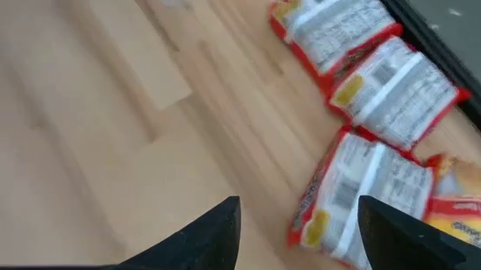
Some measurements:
Operator: Along the tool's pointing axis, how far past the tip is the lime chili shrimp packet near (x=362, y=168) in cm?
Robot: Approx. 14.7 cm.
Operator: To get my fingers lined up with the lime chili shrimp packet near (x=362, y=168), which way and how far do I move sideways in cm?
Robot: For the lime chili shrimp packet near (x=362, y=168): 6.9 cm to the right.
